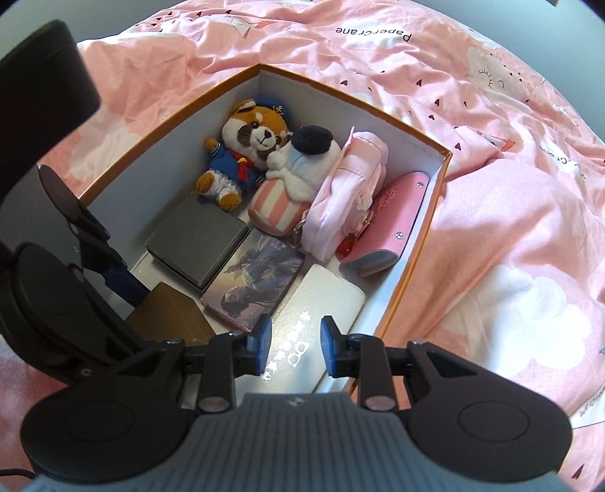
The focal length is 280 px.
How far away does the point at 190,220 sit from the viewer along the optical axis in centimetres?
25.3

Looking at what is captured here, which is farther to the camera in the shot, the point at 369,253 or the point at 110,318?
the point at 369,253

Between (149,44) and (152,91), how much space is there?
0.281 feet

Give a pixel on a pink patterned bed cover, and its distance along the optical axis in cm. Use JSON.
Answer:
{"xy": [492, 170], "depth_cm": 30.2}

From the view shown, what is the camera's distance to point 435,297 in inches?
9.71

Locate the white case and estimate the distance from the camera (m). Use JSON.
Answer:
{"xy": [321, 302], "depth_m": 0.237}

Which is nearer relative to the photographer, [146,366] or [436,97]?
[146,366]

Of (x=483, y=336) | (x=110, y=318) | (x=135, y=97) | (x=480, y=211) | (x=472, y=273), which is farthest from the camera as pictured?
(x=135, y=97)

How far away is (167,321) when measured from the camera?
17.4cm

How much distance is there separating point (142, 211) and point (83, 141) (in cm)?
18.9

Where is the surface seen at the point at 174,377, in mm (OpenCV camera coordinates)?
(-35, 35, 71)

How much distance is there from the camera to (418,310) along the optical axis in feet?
0.811

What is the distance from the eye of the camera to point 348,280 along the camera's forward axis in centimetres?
27.5

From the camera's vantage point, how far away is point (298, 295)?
23.6 centimetres

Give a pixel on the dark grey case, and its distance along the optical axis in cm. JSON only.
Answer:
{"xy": [196, 242], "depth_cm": 24.5}

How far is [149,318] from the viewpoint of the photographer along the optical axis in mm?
179

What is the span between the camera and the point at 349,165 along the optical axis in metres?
0.230

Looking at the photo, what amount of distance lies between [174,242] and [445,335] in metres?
0.253

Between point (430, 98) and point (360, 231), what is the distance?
0.321m

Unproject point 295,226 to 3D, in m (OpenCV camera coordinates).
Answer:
(-0.001, -0.027, 0.260)
